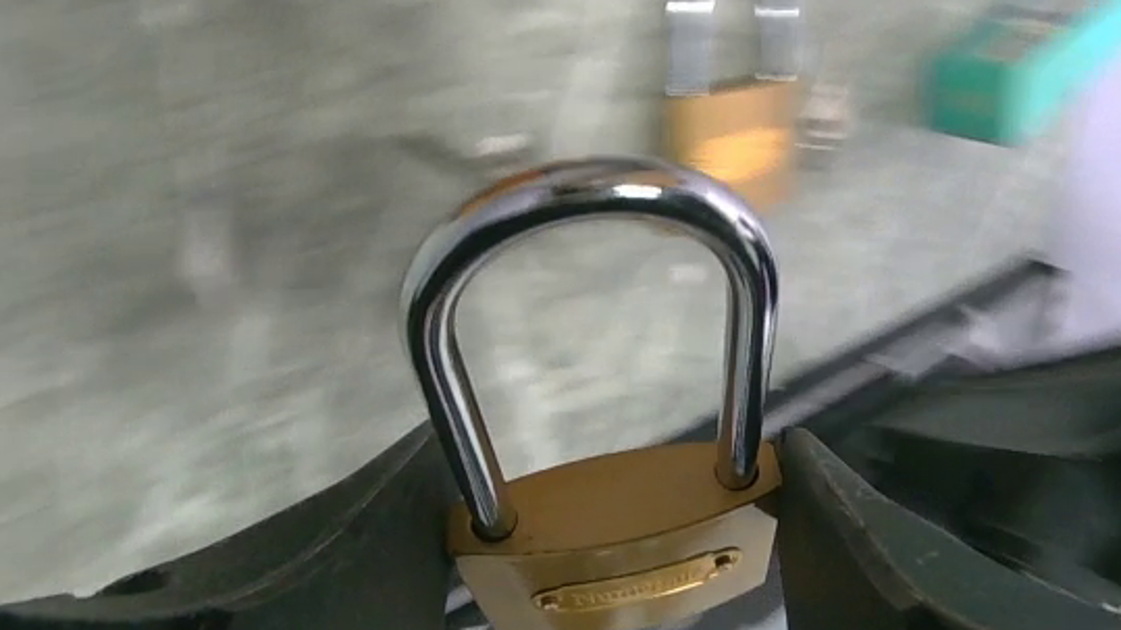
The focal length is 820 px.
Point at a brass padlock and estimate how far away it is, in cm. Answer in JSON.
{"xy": [635, 539], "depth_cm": 12.2}
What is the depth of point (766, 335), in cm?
10.6
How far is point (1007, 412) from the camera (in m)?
0.168
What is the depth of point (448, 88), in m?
0.224
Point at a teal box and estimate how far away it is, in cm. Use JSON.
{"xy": [1001, 82], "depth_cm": 38.7}
